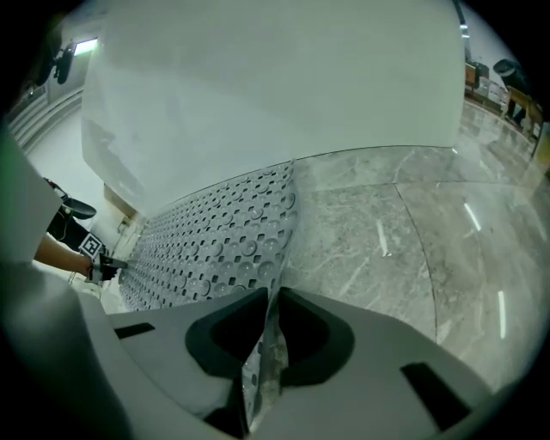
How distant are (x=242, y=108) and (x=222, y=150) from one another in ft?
0.36

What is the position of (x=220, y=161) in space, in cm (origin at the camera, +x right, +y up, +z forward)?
(-14.1, 15.3, 29.3)

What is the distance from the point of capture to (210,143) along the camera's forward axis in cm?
25.7

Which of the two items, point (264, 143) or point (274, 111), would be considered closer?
point (274, 111)

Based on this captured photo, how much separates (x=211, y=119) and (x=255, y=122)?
96 mm

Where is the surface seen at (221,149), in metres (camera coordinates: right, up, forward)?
(-0.130, 0.170, 0.268)

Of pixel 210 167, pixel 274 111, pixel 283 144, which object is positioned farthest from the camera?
pixel 210 167

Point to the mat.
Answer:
(216, 241)

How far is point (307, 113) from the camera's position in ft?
0.62

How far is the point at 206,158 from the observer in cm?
29.1

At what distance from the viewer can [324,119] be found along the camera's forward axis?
0.19m

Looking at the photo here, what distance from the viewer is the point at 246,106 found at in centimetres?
19.2

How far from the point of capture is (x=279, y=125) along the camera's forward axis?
8.46 inches

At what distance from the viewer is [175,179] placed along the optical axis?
35.3 cm

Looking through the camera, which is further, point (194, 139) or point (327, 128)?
point (194, 139)

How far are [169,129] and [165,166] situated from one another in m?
0.14

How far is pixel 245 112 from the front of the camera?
19.9 cm

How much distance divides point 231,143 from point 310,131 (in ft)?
0.56
